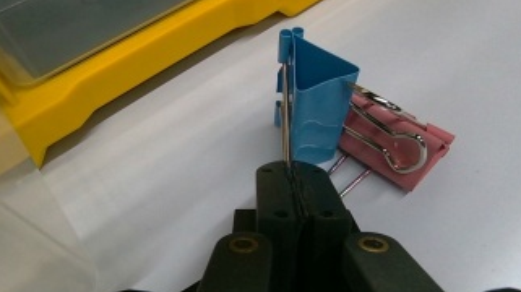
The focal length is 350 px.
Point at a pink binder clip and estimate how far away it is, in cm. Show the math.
Pixel: (398, 143)
Endpoints: (342, 136), (423, 177)
Apparent span = sqrt((423 - 342)^2 + (177 - 136)^2) = 91 px
Physical span ≈ 3.0 cm
Depth = focal length * physical span / apparent span = 350 * 3.0 / 91 = 11.5 cm
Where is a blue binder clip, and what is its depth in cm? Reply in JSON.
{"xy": [318, 101], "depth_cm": 9.4}
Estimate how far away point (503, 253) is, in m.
0.108
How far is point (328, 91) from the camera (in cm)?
9.2
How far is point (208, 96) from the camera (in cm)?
15.8
